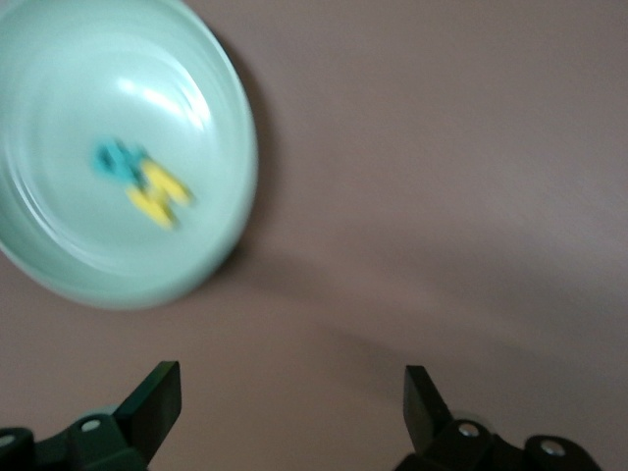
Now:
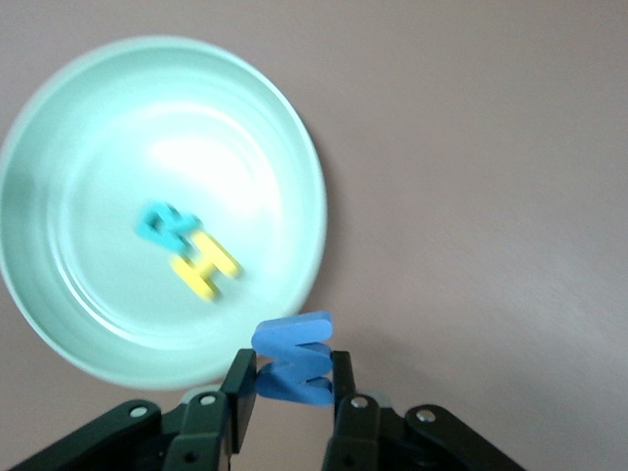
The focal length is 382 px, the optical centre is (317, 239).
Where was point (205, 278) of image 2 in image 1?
[161, 206]
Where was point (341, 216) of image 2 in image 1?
[279, 135]
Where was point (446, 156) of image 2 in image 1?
[375, 65]
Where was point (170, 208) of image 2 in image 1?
[117, 142]
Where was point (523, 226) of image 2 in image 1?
[451, 130]
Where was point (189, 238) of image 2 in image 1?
[139, 168]
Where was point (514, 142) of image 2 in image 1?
[441, 45]
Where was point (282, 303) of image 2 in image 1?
[228, 221]
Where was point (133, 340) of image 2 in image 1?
[105, 266]
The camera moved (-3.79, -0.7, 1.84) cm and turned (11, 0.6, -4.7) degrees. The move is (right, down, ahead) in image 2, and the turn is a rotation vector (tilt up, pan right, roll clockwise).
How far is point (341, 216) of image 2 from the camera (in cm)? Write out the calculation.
In image 1: (279, 135)
Lens distortion: small
With the camera's turn undone = (279, 135) rotated by (-11, -0.6, 4.7) degrees = (282, 208)
Disparity in x = 282 − 341 = -59 px
Pixels from centre = 282 − 317 = -35 px
Depth = (focal length × move right − pixels from centre × move ahead) ÷ disparity = (382 × (-3.79) − (-35) × 1.84) ÷ (-59) = (-1447.78 − (-64.4)) ÷ (-59) = -1383.38 ÷ (-59) = 23.4 cm
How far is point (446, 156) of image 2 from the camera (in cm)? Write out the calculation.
In image 1: (375, 65)
Lens distortion: small
With the camera's turn undone = (375, 65) rotated by (-11, -0.6, 4.7) degrees = (378, 152)
Disparity in x = 378 − 446 = -68 px
Pixels from centre = 378 − 317 = 61 px
Depth = (focal length × move right − pixels from centre × move ahead) ÷ disparity = (382 × (-3.79) − 61 × 1.84) ÷ (-68) = (-1447.78 − 112.24) ÷ (-68) = -1560.02 ÷ (-68) = 22.9 cm
